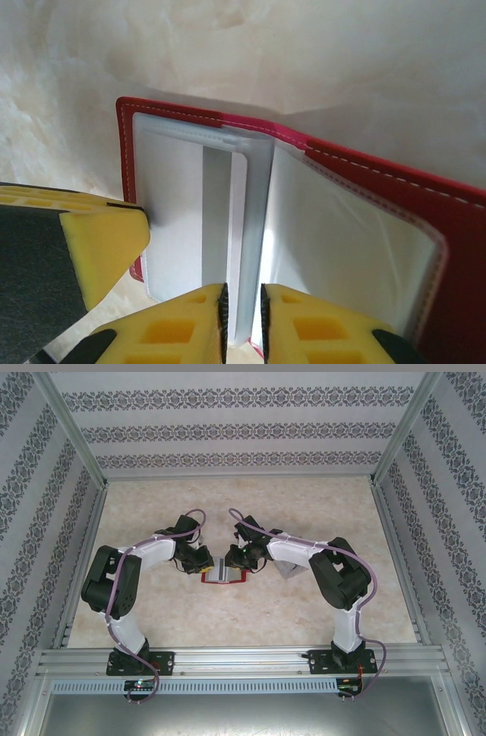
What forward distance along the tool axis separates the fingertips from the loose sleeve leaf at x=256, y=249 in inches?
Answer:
1.0
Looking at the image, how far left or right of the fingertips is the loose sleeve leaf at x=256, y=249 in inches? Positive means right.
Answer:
0.2
